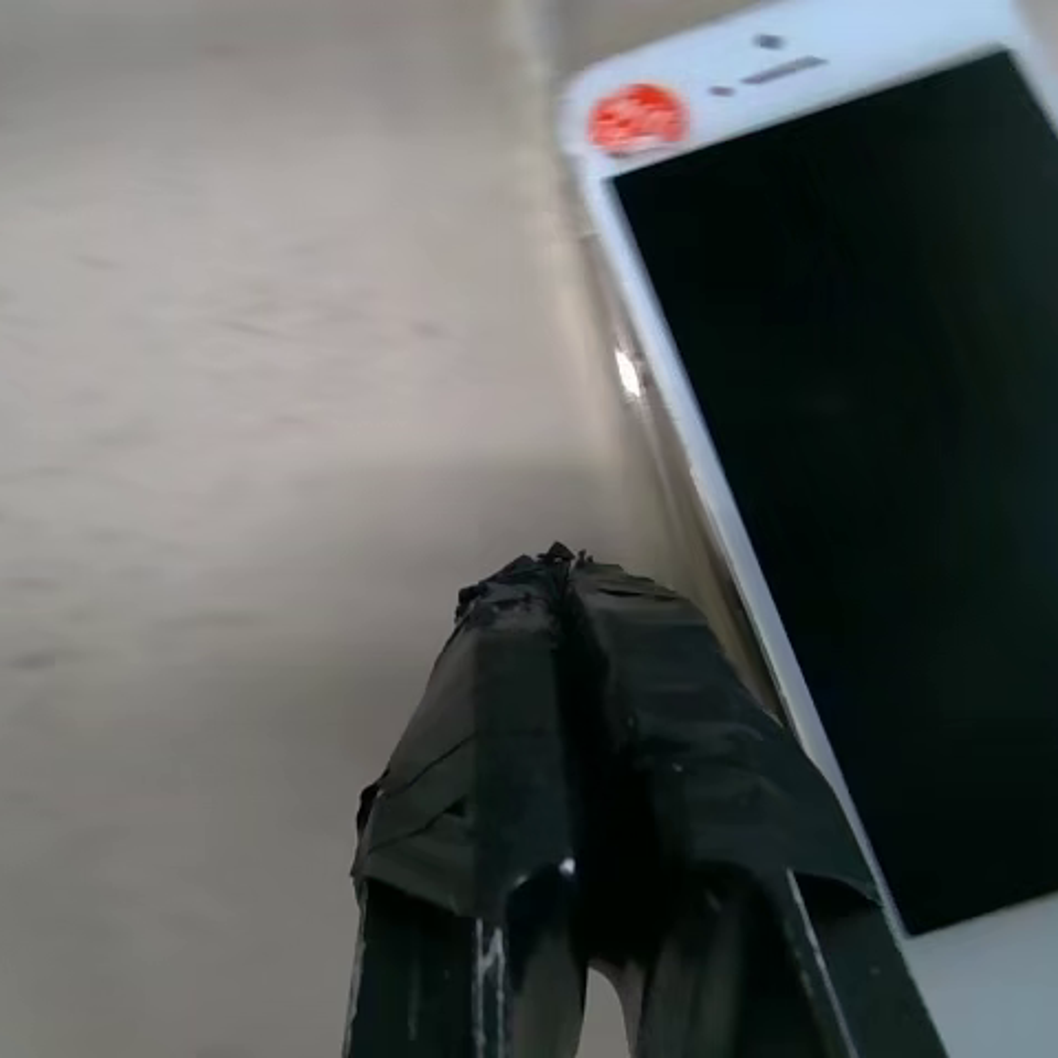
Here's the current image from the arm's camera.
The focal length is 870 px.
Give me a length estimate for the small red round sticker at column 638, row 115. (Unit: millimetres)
13 millimetres.
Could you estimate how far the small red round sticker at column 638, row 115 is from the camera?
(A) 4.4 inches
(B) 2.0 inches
A
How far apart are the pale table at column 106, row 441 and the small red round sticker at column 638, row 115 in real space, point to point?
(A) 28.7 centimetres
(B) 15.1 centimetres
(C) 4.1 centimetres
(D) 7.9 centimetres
D
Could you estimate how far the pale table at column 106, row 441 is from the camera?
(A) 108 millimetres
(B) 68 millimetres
A
